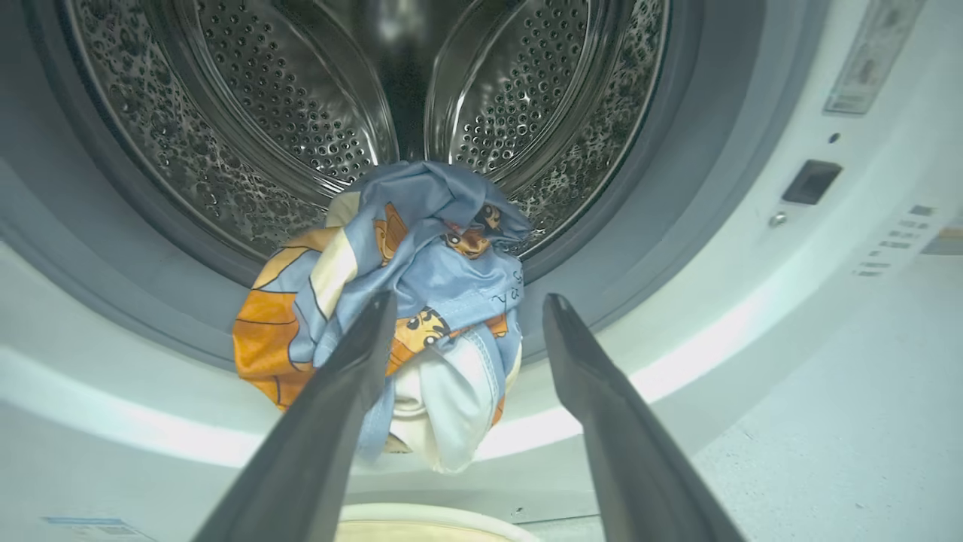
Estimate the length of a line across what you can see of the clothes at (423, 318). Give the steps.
Physical size ≈ 16.7 cm
Edges: (295, 238), (515, 376)
Apparent size = sqrt((515 - 295)^2 + (376 - 238)^2) = 260 px
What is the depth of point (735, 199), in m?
0.177
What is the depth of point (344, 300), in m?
0.209
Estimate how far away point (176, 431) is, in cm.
24.0
